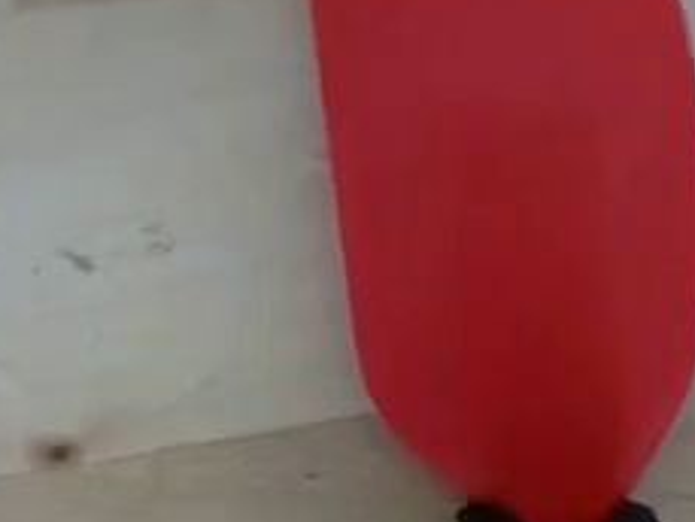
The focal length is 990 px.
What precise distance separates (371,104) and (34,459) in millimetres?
45

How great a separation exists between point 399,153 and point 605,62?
20 millimetres

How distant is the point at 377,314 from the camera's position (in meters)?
0.09

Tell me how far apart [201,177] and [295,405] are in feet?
0.07

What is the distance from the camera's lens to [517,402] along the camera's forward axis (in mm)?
90

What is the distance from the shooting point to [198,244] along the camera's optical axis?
0.300 feet

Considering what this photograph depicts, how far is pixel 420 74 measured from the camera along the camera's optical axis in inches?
3.51

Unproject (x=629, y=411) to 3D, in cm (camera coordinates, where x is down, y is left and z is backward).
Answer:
(1.4, -2.7, -8.9)

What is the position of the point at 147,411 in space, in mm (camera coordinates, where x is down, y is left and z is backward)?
(14, 18, -92)

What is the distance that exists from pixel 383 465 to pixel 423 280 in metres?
0.02

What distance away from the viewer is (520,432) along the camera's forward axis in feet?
0.29

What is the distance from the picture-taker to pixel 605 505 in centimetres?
9.0

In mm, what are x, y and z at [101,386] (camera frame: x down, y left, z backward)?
(12, 22, -92)

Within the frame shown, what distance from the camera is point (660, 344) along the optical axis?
0.09m

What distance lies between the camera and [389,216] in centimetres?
9.0

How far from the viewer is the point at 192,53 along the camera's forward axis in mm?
91

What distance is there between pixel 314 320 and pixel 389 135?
18 mm

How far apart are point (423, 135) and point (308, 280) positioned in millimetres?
17
